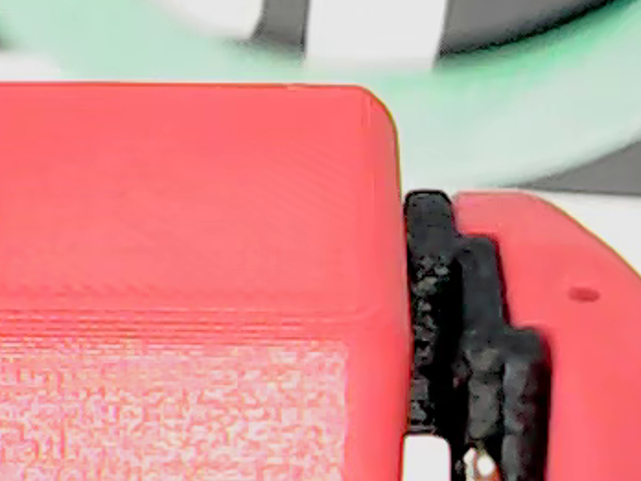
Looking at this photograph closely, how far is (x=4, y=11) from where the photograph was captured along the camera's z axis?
9.8 cm

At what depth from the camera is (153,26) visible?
9.8cm

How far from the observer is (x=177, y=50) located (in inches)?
3.88

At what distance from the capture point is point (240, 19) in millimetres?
97

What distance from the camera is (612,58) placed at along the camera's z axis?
3.84 inches

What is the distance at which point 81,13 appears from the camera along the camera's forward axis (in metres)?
0.097

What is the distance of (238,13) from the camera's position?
0.097 m

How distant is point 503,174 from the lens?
10.2 cm

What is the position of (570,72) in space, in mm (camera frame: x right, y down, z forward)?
(21, -14, 98)

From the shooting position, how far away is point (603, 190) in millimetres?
103

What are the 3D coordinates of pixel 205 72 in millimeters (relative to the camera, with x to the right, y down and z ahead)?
(-9, -14, 99)
